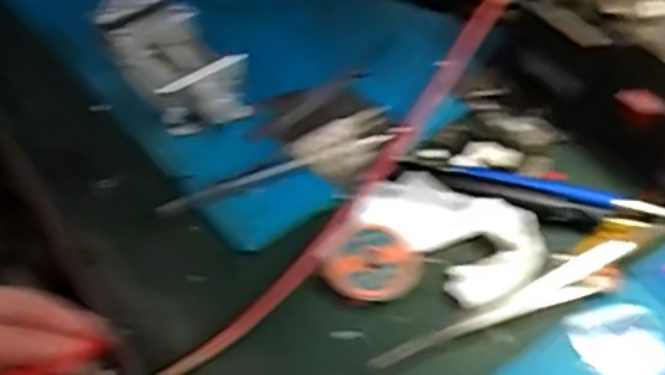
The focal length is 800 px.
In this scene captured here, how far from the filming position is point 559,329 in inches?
16.07

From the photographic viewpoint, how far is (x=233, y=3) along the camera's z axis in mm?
565

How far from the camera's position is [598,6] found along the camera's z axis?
1.440 feet

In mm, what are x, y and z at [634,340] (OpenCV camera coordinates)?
(146, 74, 404)

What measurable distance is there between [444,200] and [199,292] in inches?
5.74

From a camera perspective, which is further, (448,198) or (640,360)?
(448,198)

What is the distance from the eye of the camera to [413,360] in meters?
0.40

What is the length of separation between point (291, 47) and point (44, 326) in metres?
0.28

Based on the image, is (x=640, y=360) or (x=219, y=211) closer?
(x=640, y=360)

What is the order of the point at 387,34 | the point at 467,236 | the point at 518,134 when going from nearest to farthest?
the point at 467,236 → the point at 518,134 → the point at 387,34

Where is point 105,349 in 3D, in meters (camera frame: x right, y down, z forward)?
(-0.092, 0.066, 0.320)

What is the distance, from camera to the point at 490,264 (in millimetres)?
428

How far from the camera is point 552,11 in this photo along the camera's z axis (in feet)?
1.51

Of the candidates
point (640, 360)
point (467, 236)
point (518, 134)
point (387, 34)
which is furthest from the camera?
point (387, 34)

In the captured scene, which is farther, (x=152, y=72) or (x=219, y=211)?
(x=152, y=72)

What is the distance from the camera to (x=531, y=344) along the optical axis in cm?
40.5

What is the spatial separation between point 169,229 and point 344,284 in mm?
107

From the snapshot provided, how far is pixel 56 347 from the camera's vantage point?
312mm

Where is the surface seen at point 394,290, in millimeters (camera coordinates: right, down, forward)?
(32, 53, 418)

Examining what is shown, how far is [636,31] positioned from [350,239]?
0.18 metres

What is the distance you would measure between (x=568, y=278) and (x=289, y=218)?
0.506 ft

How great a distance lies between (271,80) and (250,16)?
0.07 meters

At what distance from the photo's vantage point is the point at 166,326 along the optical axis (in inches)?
16.76
